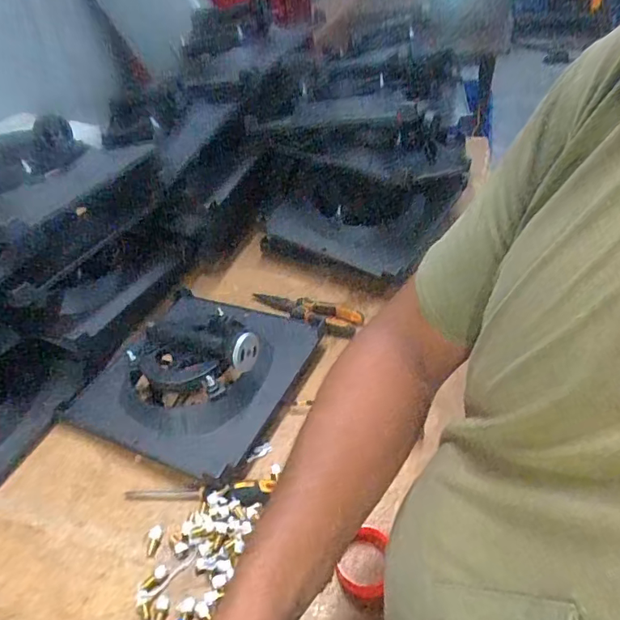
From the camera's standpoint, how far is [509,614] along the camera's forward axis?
233 millimetres

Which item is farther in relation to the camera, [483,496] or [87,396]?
[87,396]

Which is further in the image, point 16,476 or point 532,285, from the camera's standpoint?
point 16,476

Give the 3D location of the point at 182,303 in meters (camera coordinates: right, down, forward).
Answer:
(-0.209, -0.010, 0.797)

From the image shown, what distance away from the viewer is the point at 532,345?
0.761 ft

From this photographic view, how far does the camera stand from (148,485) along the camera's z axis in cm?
62.3

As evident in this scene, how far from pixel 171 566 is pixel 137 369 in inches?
11.02

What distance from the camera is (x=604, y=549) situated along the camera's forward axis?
195mm

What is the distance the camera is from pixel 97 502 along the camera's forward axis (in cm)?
60.7

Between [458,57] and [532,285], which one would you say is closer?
[532,285]

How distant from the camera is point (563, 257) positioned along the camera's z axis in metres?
0.228

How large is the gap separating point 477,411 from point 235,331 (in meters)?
0.508

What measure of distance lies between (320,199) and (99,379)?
478mm

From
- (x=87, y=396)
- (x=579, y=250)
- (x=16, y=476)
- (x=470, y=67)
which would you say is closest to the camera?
(x=579, y=250)

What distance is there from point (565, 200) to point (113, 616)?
57.9cm

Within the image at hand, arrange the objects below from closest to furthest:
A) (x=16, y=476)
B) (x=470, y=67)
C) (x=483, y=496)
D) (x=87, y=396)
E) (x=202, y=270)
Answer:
(x=483, y=496) < (x=16, y=476) < (x=87, y=396) < (x=202, y=270) < (x=470, y=67)

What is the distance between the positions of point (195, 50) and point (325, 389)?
2.398 ft

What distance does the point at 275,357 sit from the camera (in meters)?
0.712

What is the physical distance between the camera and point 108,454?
0.649 meters

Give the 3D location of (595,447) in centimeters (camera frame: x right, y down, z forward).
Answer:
(12.1, 5.8, 20.6)

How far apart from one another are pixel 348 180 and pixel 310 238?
0.413 ft

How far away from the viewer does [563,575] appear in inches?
8.33

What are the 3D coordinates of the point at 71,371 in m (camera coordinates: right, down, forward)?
(-0.352, 0.091, 0.718)
